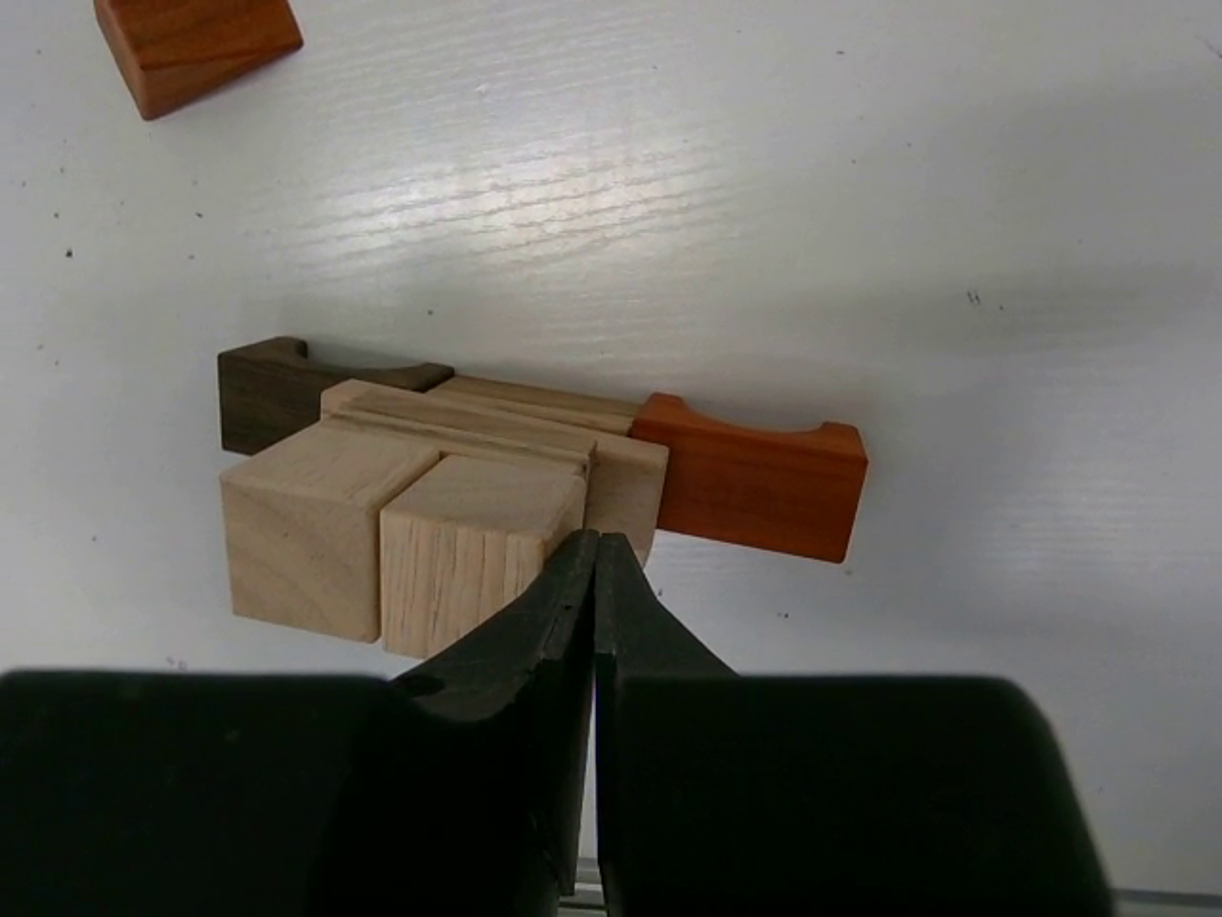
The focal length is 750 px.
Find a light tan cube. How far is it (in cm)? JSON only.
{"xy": [302, 505], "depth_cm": 12.9}
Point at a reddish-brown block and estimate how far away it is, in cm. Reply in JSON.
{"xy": [176, 48], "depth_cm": 19.1}
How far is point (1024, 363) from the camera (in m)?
0.197
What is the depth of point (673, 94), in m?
0.193
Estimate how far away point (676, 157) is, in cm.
19.7
